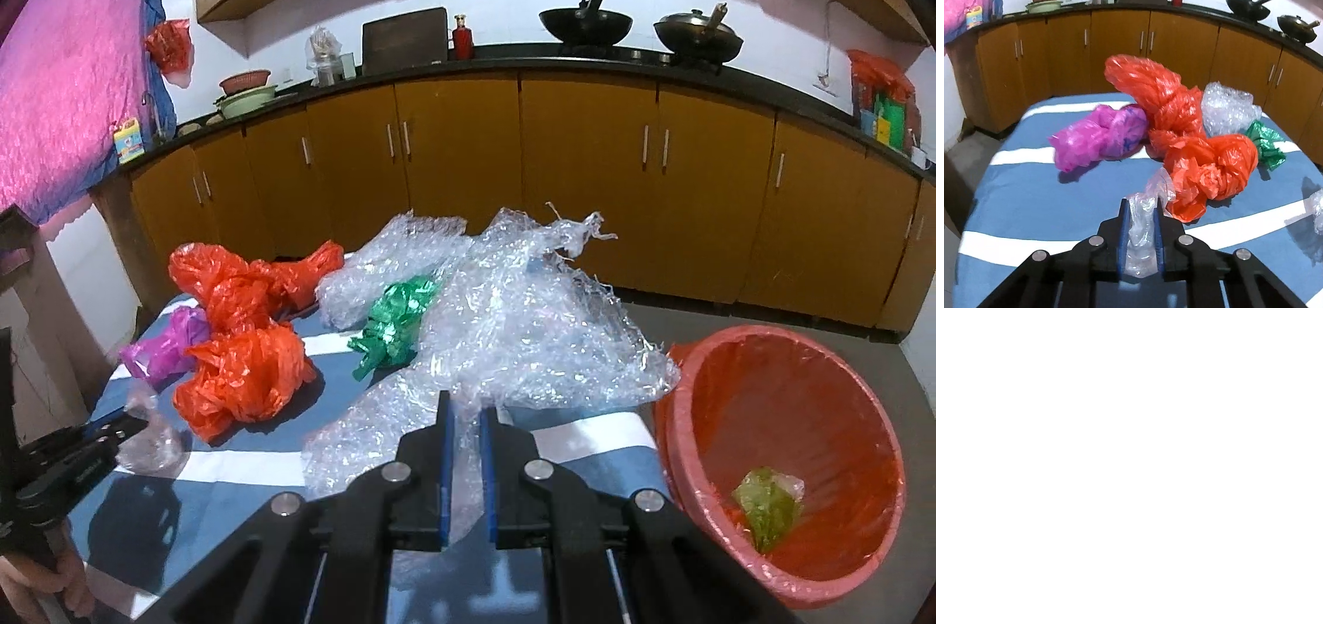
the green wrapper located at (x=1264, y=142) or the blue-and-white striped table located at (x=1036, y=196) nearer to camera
When the green wrapper located at (x=1264, y=142) and the blue-and-white striped table located at (x=1036, y=196) are compared by distance to the camera, the closer is the blue-and-white striped table.
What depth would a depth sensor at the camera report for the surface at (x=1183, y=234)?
The surface at (x=1183, y=234) lies at roughly 8.4 cm from the camera.
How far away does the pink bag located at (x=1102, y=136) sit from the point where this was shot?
The pink bag located at (x=1102, y=136) appears at a camera distance of 20.9 cm.
